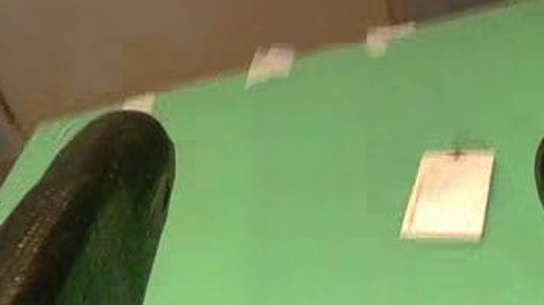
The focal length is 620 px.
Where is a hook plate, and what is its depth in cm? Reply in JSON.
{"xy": [450, 195], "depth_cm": 37.8}
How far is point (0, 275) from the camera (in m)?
0.06
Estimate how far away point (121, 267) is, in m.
0.08
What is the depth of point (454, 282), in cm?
32.9
